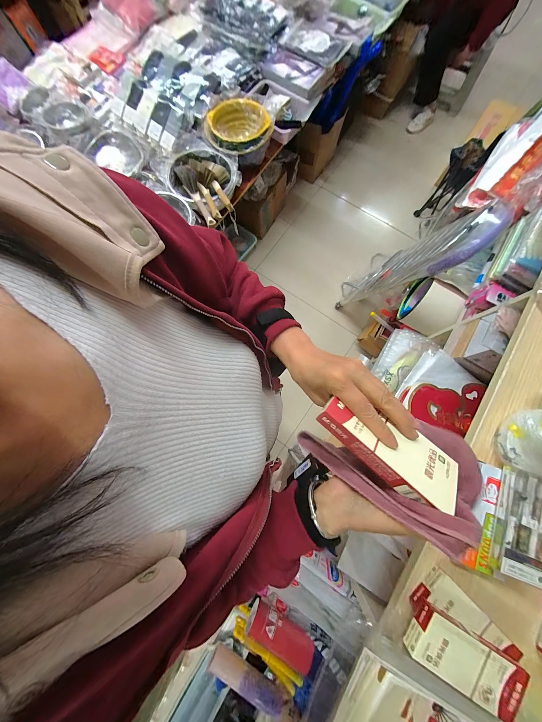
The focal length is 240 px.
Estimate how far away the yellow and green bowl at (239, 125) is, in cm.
108.0
